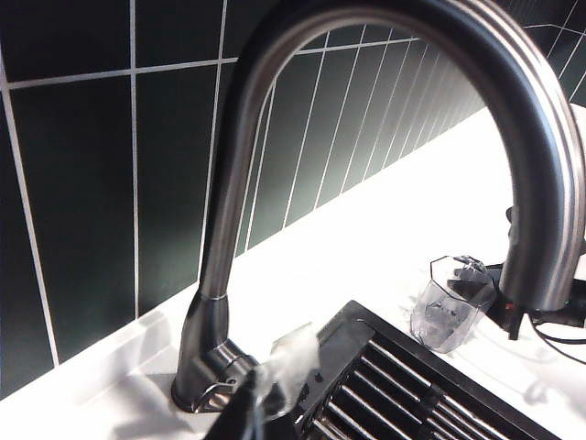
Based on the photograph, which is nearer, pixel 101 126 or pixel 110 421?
pixel 101 126

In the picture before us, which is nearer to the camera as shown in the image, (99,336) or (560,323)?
(99,336)

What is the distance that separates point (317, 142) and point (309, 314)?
222mm

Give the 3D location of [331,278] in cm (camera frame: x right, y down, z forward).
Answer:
(4.5, 8.3, 60.3)

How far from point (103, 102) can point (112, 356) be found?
9.13 inches

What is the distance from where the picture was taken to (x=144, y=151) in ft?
1.017

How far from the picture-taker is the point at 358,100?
568 mm

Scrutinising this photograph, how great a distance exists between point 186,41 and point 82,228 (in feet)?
0.499

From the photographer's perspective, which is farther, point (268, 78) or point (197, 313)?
point (197, 313)

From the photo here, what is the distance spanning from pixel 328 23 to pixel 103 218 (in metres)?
0.217

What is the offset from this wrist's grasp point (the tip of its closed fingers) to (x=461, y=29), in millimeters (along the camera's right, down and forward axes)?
(66, -106, 53)

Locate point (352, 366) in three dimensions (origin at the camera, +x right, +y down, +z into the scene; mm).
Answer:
(62, 177, 507)

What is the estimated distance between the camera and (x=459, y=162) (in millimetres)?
1065

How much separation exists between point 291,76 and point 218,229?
20.2 centimetres

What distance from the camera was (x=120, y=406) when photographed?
385mm

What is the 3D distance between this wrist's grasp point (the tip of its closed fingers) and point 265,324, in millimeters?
421

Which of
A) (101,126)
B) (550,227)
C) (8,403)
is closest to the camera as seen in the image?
(550,227)

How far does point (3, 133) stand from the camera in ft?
0.739

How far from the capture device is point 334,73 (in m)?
0.483

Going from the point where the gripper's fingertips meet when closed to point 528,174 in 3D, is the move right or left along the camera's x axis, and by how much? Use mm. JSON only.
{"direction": "right", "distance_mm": 89}

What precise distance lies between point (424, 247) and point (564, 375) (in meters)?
0.267

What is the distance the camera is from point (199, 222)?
408mm

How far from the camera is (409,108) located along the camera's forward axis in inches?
29.76

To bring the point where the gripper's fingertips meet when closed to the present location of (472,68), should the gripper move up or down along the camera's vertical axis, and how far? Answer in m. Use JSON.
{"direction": "up", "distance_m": 0.093}

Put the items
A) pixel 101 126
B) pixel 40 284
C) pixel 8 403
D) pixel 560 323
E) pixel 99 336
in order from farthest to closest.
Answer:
pixel 560 323, pixel 99 336, pixel 8 403, pixel 40 284, pixel 101 126

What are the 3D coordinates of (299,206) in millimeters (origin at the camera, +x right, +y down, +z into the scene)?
(-2, -20, 582)

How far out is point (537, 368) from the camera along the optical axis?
54.5 centimetres
